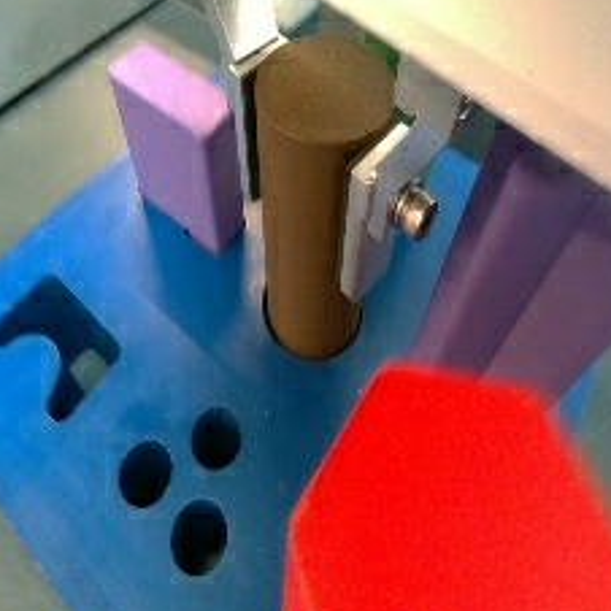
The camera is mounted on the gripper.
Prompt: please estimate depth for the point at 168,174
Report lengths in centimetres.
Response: 17.8 cm

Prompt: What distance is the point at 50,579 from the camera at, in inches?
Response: 5.2 in

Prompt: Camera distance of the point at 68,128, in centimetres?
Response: 29.1 cm

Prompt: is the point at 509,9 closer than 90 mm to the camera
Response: yes

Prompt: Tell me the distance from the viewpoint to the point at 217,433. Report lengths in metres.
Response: 0.171 m

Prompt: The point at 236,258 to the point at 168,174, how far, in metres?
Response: 0.040 m

